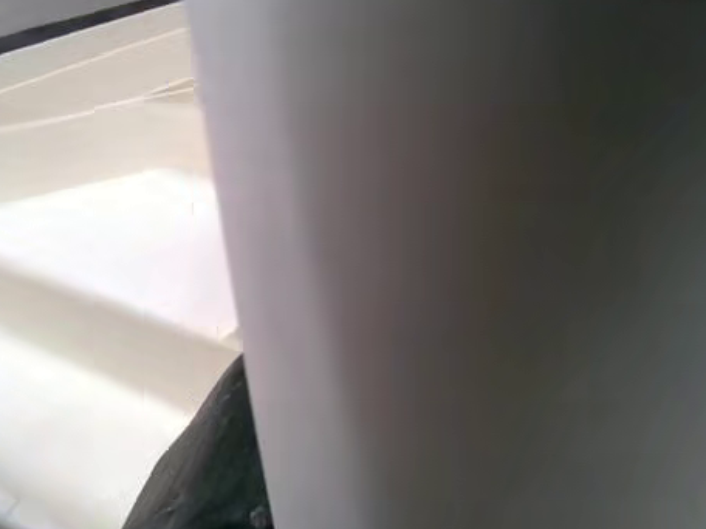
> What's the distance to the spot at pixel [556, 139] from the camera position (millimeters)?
49
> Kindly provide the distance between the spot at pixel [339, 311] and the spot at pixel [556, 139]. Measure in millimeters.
26
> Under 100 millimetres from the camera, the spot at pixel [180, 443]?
yes
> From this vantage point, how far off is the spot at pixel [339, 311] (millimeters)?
61
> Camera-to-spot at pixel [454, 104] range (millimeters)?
50
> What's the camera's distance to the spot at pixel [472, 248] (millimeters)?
53
